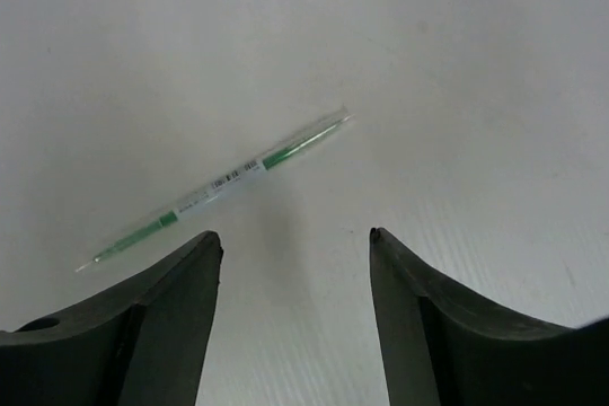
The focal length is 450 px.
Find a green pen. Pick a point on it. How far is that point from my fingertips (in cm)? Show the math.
Where the fingertips would meet: at (294, 239), depth: about 14.9 cm
Green pen: at (316, 132), depth: about 22.5 cm
Forward = object depth - fingertip depth = 22.5 - 14.9 = 7.6 cm
Right of the fingertips: about 0.8 cm
Down from the fingertips: about -4.4 cm
Distance = sqrt(forward^2 + right^2 + down^2) = sqrt(7.6^2 + 0.8^2 + (-4.4)^2) = 8.8 cm
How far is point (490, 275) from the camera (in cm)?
22.1
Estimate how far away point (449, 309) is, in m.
0.079
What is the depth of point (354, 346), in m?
0.214
